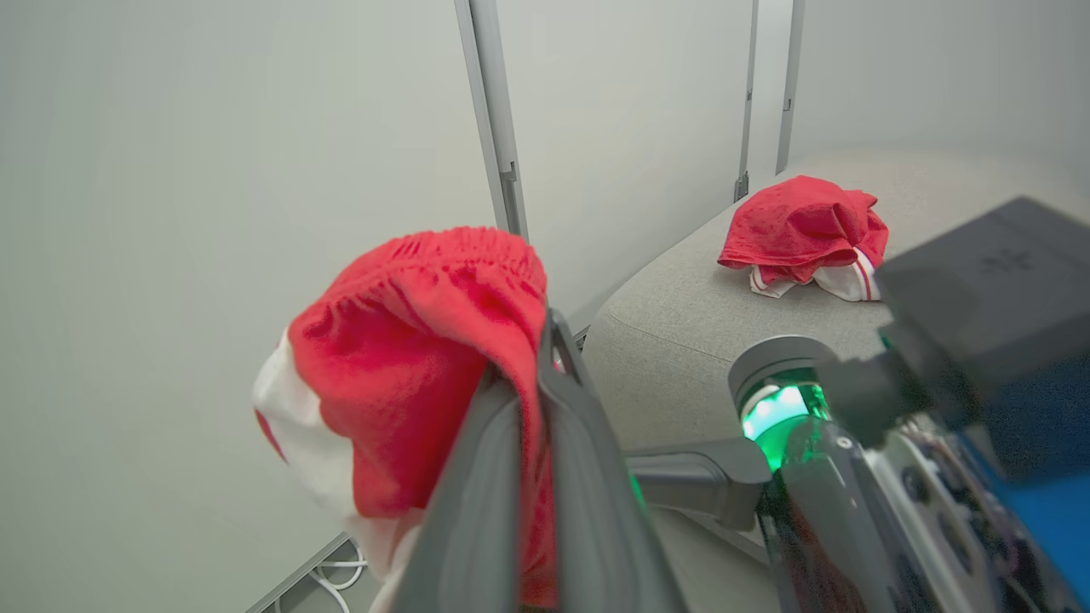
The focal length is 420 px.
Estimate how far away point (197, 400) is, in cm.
43.8
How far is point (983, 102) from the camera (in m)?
0.91
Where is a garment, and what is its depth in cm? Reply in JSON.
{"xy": [807, 232], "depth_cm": 43.5}
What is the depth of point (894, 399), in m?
0.06
